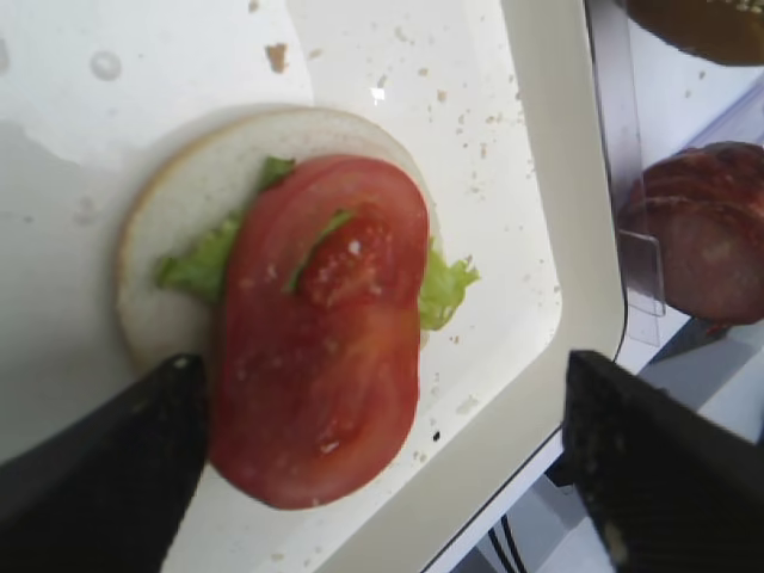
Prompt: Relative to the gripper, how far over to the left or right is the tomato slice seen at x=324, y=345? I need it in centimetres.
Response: Close to 1.5 centimeters left.

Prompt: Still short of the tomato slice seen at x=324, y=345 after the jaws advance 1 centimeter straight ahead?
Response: Yes

